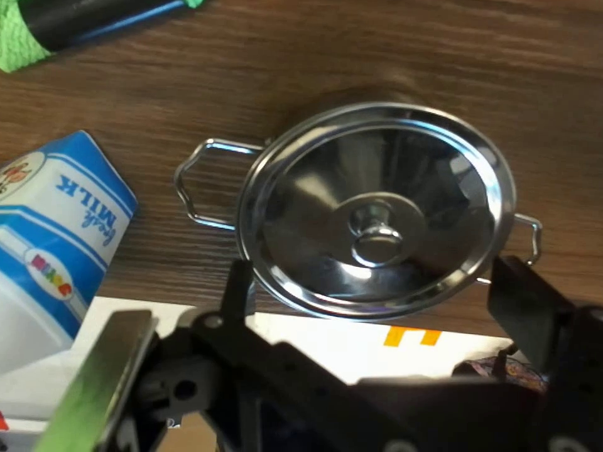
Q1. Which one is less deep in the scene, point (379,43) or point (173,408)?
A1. point (173,408)

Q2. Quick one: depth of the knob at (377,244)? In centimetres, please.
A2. 17.8 cm

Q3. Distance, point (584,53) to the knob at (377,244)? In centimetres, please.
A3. 10.5 cm

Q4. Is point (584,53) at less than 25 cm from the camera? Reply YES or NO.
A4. YES

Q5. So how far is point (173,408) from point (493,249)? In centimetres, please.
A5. 13.5 cm

